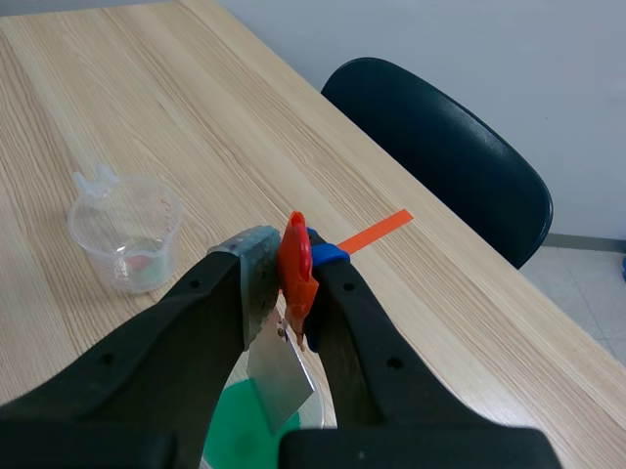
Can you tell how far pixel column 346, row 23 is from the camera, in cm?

84.4

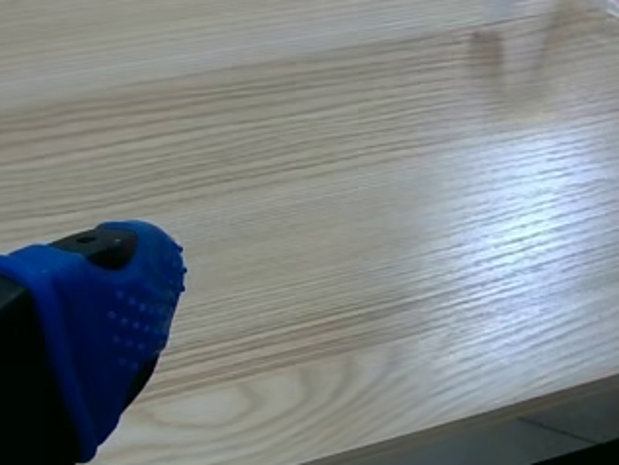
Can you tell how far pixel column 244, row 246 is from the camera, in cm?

31.9

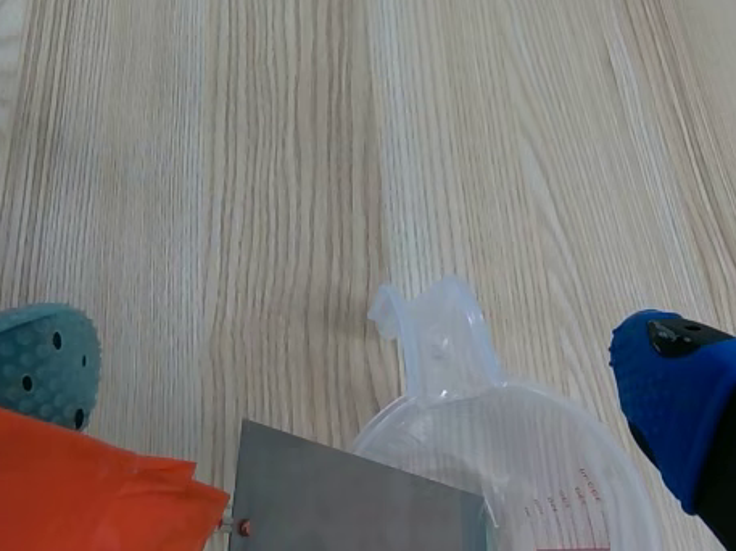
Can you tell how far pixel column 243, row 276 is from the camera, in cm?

27.8

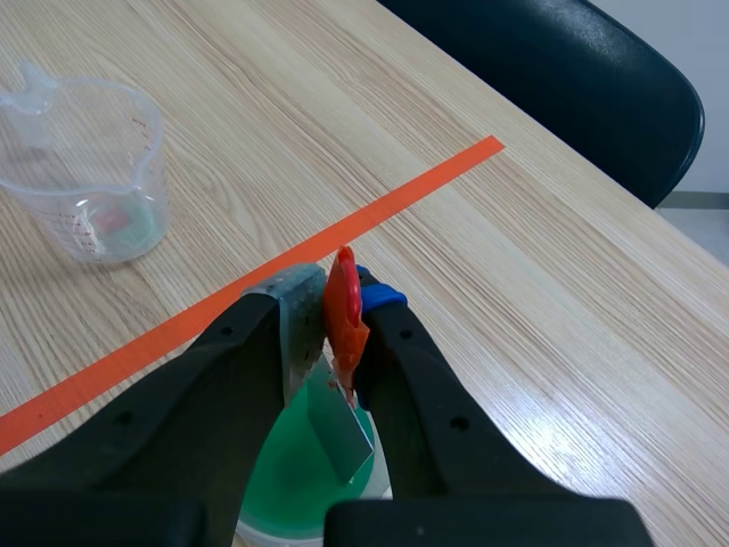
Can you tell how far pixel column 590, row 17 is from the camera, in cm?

45.3

